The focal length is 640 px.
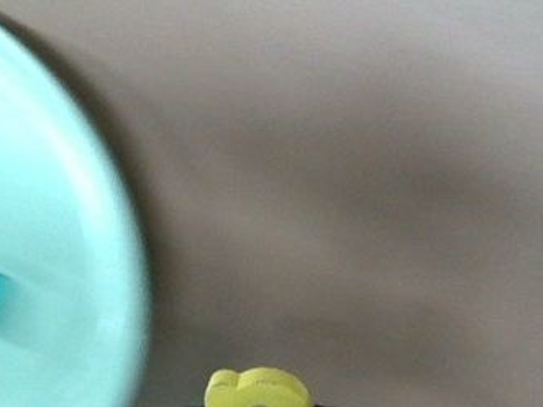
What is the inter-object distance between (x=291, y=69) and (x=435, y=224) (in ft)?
0.221

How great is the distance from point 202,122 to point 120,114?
0.093 feet

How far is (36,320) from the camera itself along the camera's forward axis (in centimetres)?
23.7

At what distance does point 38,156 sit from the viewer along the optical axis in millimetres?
218

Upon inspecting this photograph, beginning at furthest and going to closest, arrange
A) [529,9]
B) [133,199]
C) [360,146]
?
[133,199] > [360,146] > [529,9]

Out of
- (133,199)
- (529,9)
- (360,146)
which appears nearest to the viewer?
(529,9)

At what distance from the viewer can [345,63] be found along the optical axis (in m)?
0.195

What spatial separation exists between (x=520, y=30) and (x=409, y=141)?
4.6 cm

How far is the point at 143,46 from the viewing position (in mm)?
207

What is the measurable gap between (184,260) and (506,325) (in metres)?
0.111

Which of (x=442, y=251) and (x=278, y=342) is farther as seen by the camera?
(x=278, y=342)

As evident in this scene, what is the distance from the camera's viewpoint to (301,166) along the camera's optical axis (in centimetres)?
20.7

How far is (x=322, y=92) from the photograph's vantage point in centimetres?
19.9

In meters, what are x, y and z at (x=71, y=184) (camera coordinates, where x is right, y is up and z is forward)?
(-0.068, 0.006, 0.218)

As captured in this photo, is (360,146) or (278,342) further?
(278,342)

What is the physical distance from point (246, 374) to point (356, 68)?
0.322ft

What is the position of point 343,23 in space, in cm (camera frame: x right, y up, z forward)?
(2.2, 5.4, 19.2)

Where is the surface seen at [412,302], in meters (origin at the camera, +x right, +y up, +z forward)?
(0.047, -0.033, 0.211)

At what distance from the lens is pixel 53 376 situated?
24.0 cm

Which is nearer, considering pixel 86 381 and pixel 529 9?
pixel 529 9

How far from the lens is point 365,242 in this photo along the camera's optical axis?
0.686ft

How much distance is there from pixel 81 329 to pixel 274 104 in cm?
10.8

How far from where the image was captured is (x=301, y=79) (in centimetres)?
19.9
